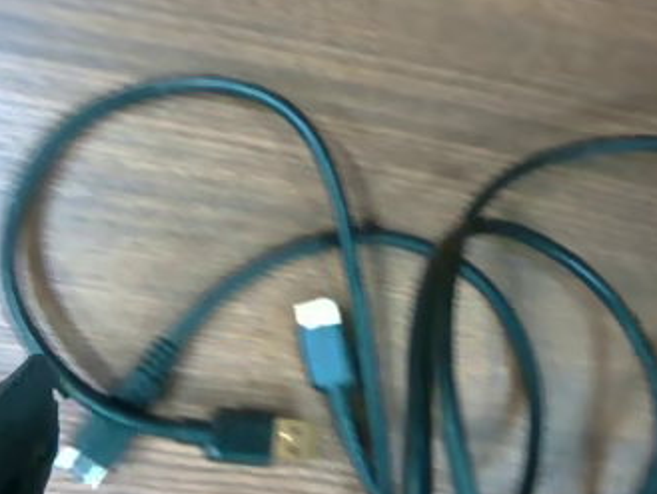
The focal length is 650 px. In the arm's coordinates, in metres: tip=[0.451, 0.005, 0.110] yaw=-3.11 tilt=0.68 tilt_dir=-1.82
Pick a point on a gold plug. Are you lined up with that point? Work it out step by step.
Gold plug: at (264, 441)
Spot straight below the gripper: (292, 356)
Error right in the image ≈ -0.009 m
Error up in the image ≈ -0.024 m
Image right, in the arm's axes = (cos(yaw), sin(yaw)) = (cos(-3.11), sin(-3.11)) = (-1.000, -0.032)
Image up, in the arm's axes = (-sin(yaw), cos(yaw)) = (0.032, -1.000)
Move = error right × image right + error up × image up = -0.009 × (-1.000, -0.032) + (-0.024) × (0.032, -1.000) = (0.008, 0.024) m
New position = tip + move = (0.451, 0.005) + (0.008, 0.024) = (0.459, 0.029) m
Length of the move = √(0.008² + 0.024²) = 0.025 m
Lined up (within 0.02 m)? 0.025 ≥ 0.02, so no
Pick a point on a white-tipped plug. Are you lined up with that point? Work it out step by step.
White-tipped plug: at (320, 321)
Spot straight below the gripper: (292, 356)
Error right in the image ≈ 0.007 m
Error up in the image ≈ 0.012 m
Image right, in the arm's axes = (cos(yaw), sin(yaw)) = (cos(-3.11), sin(-3.11)) = (-1.000, -0.032)
Image up, in the arm's axes = (-sin(yaw), cos(yaw)) = (0.032, -1.000)
Move = error right × image right + error up × image up = 0.007 × (-1.000, -0.032) + 0.012 × (0.032, -1.000) = (-0.007, -0.012) m
New position = tip + move = (0.451, 0.005) + (-0.007, -0.012) = (0.444, -0.007) m
Length of the move = √((-0.007)² + (-0.012)²) = 0.014 m
Lined up (within 0.02 m)? 0.014 < 0.02, so yes
